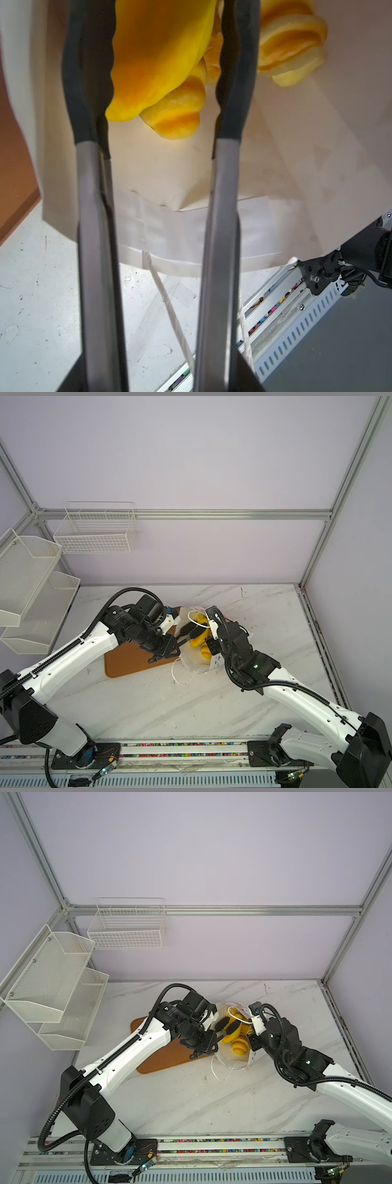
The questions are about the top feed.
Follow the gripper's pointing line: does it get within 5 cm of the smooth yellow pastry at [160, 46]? Nope.
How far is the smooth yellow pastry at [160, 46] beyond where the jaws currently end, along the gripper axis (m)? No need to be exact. 0.11 m.
